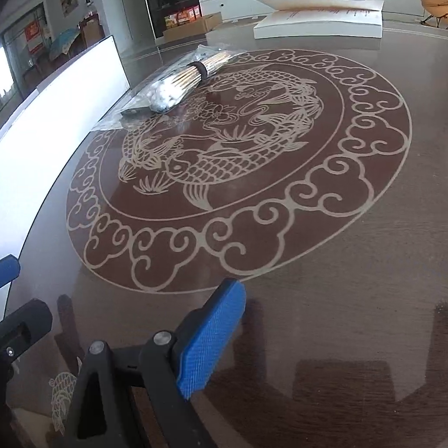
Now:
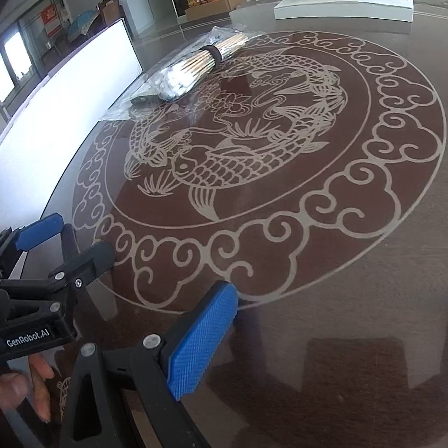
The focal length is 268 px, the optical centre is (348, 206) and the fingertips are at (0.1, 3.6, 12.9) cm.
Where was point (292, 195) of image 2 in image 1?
[277, 186]
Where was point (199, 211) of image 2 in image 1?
[194, 203]
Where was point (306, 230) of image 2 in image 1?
[292, 213]
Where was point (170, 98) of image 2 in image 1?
[160, 110]
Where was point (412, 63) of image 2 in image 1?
[380, 74]
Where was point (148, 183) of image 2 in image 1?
[143, 183]
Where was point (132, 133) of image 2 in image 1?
[124, 142]
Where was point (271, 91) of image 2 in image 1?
[254, 102]
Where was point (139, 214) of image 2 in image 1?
[135, 210]
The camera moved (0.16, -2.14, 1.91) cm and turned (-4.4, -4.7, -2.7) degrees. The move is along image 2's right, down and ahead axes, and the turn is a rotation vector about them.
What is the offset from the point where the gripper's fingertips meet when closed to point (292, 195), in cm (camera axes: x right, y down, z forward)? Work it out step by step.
In image 1: (277, 186)
Lens distortion: small
Without the rotation = (277, 186) rotated by (4.4, 4.7, 2.7) degrees = (301, 163)
Shift in y = 163 - 195 = -32 px
Pixels from centre = 163 - 206 = -43 px
Depth = (focal length * move down - pixels from centre * move ahead) / shift = (268 * (-2.14) - (-43) * 1.91) / (-32) = (-573.52 - (-82.13)) / (-32) = -491.39 / (-32) = 15.4 cm
Right of the camera = (x - centre x) * depth / focal length = (292 - 348) * 15.4 / 268 = -3.2 cm
Down from the camera = (y - centre y) * depth / focal length = (195 - 206) * 15.4 / 268 = -0.6 cm
Offset = (right, down, depth) - fingertips = (-3.2, -0.6, 15.4) - (0.1, 3.6, 12.9) = (-3.3, -4.2, 2.5) cm
Would the fingertips close on that exact spot? no
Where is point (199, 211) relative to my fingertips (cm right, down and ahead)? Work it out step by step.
In image 1: (194, 203)
Lens distortion: large, but it mostly cancels out here
Without the rotation = (194, 203) rotated by (4.4, 4.7, 2.7) degrees = (222, 176)
Shift in y = 176 - 211 = -35 px
Pixels from centre = 176 - 206 = -30 px
Depth = (focal length * move down - pixels from centre * move ahead) / shift = (268 * (-2.14) - (-30) * 1.91) / (-35) = (-573.52 - (-57.3)) / (-35) = -516.22 / (-35) = 14.7 cm
Right of the camera ≈ -9.1 cm
Down from the camera ≈ 0.3 cm
Offset = (right, down, depth) - fingertips = (-9.1, 0.3, 14.7) - (0.1, 3.6, 12.9) = (-9.2, -3.3, 1.8) cm
Would the fingertips close on that exact spot? no
